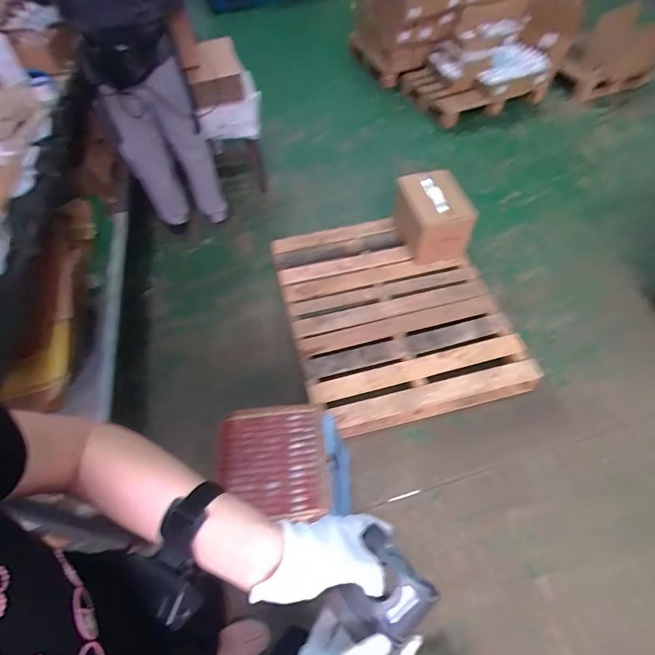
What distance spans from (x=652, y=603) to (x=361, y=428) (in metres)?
0.938

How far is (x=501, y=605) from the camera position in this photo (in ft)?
3.886

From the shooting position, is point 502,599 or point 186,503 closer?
point 186,503

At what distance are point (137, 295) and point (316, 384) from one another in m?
0.959

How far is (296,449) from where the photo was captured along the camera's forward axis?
3.282 ft

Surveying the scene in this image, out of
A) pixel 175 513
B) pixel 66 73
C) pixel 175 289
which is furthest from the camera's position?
pixel 175 289

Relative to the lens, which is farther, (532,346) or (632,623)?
(532,346)

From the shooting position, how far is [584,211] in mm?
2037

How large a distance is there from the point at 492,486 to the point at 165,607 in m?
1.274

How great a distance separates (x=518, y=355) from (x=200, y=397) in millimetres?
1201

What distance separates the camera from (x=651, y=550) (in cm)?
119.0

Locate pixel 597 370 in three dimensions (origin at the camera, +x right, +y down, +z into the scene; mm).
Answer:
(1092, 173, 1603)

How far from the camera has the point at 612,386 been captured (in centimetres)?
155.6

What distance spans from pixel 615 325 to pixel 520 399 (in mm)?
564

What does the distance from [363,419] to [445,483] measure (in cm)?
35.1

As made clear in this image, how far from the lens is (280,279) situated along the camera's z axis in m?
1.781

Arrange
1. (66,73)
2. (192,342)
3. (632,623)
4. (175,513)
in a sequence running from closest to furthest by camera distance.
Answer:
(175,513) → (632,623) → (66,73) → (192,342)

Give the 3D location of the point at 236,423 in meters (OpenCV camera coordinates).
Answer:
(-0.236, 0.250, 1.031)

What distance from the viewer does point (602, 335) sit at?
66.19 inches

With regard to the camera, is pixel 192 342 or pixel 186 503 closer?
pixel 186 503

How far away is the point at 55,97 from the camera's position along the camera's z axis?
3.935ft

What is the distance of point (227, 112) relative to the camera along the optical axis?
67.68 inches

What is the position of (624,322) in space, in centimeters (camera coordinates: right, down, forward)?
(126.1, -2.1, 168.4)
